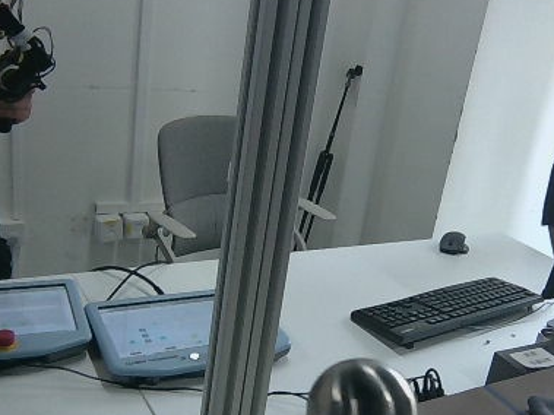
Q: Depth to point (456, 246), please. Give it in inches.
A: 67.2 inches.
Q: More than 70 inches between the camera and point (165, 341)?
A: No.
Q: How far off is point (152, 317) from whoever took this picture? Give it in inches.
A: 45.2 inches.
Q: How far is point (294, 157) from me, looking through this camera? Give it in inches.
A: 24.0 inches.
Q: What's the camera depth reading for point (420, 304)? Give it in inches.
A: 52.4 inches.
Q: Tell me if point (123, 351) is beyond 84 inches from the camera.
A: No.
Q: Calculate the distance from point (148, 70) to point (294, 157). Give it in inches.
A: 82.1 inches.
